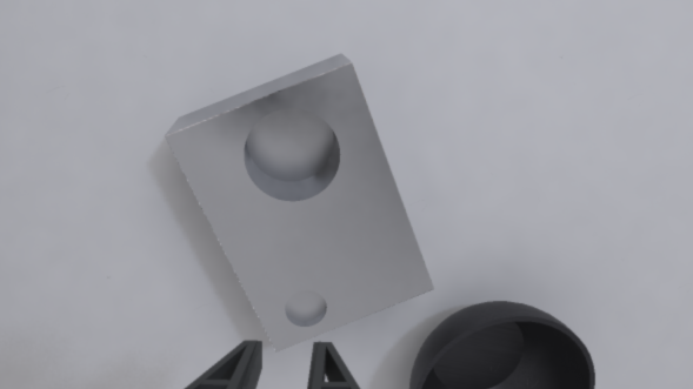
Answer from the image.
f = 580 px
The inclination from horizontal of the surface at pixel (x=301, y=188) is 90 deg.
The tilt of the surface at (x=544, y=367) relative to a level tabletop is 55 deg.
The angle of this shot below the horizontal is 70 deg.
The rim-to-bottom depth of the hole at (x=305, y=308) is 0.6 centimeters.
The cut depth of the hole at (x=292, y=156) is 3.6 centimeters.
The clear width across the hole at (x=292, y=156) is 5.0 centimeters.
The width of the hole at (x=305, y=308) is 2.4 centimeters.
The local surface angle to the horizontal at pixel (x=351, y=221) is 0 deg.
